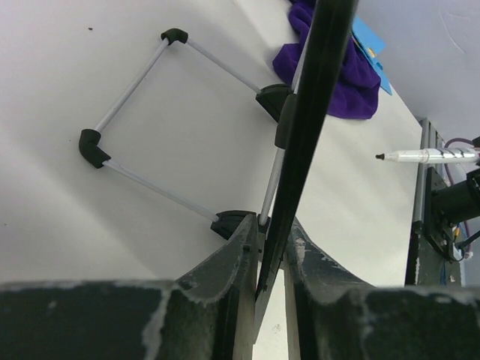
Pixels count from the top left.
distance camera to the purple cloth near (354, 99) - 483 millimetres
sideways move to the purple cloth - 123 millimetres to the right
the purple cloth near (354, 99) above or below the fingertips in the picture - above
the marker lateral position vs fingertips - 119 millimetres to the right
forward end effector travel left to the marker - 66 millimetres
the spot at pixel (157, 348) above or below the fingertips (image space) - below
